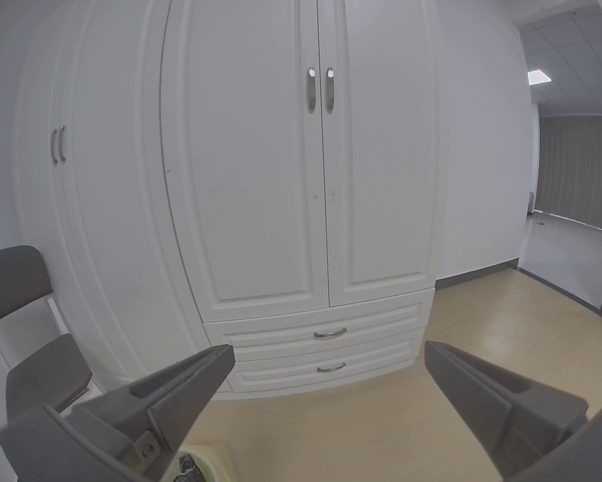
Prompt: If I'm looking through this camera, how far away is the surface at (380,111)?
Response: ~46.0 centimeters

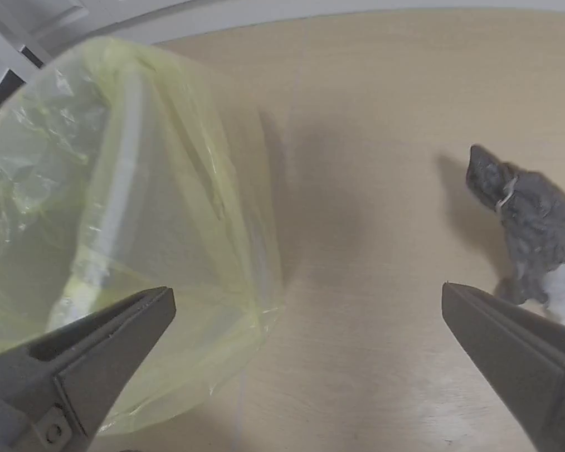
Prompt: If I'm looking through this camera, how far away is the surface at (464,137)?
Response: ~28.8 centimeters

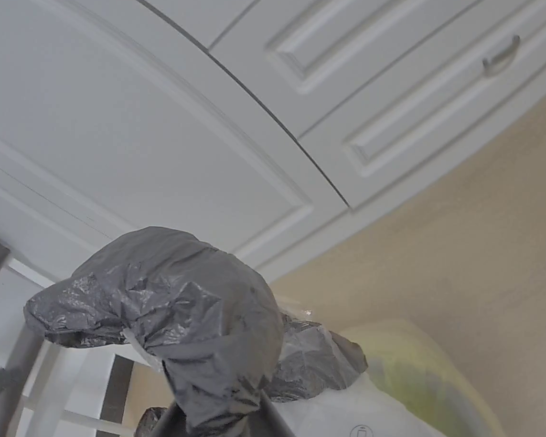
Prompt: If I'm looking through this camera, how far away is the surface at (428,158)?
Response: ~44.3 centimeters

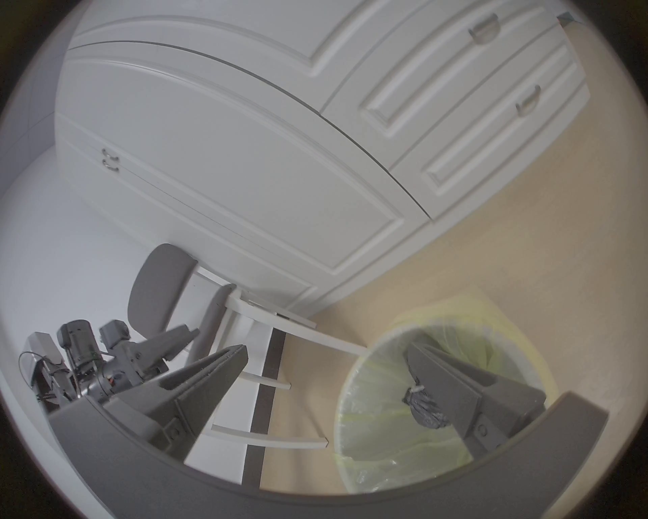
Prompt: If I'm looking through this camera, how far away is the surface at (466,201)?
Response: ~36.6 centimeters

